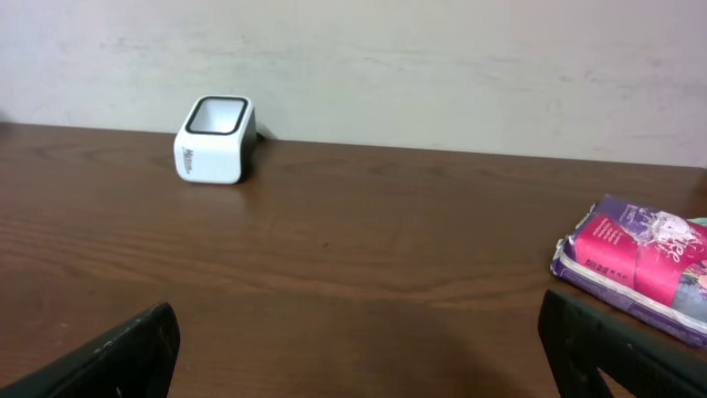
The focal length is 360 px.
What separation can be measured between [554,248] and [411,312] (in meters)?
0.199

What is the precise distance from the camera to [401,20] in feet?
1.664

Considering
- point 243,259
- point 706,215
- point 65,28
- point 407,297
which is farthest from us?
point 65,28

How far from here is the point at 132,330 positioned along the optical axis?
0.255 feet

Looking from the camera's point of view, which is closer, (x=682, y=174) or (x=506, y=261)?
(x=506, y=261)

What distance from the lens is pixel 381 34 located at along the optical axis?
518 millimetres

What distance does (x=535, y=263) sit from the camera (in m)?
0.375

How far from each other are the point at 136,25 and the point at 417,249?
1.717ft

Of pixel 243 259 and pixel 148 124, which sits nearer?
pixel 243 259

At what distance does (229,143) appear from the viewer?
0.450 metres

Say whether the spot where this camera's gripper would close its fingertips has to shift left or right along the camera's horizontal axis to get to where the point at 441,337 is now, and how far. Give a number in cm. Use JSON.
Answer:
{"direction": "right", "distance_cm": 7.4}

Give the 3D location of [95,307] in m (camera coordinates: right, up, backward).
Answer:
(-0.216, -0.093, -0.301)

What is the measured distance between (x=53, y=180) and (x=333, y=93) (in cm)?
40.8

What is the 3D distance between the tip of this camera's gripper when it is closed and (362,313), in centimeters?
22.4

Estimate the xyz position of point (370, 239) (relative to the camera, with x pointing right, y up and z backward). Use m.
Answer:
(0.022, -0.046, -0.398)

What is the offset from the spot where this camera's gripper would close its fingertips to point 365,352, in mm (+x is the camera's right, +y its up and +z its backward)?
(12, -85, -182)

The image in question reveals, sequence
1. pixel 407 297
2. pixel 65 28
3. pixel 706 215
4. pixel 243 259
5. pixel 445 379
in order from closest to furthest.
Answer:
pixel 445 379 → pixel 407 297 → pixel 243 259 → pixel 706 215 → pixel 65 28

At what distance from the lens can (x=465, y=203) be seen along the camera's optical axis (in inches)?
18.47

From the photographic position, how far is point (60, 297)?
0.307 metres

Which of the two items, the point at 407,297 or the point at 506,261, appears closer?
the point at 407,297

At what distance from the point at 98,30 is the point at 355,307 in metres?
0.570

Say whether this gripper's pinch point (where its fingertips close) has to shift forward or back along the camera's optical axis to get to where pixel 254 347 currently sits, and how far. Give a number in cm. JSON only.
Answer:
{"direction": "forward", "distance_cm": 18.0}

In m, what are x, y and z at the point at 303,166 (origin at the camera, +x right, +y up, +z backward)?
(-0.071, 0.047, -0.543)

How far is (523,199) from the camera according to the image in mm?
487

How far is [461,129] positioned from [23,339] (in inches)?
22.83

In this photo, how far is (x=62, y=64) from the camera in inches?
22.53

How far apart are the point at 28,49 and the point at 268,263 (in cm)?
56.3
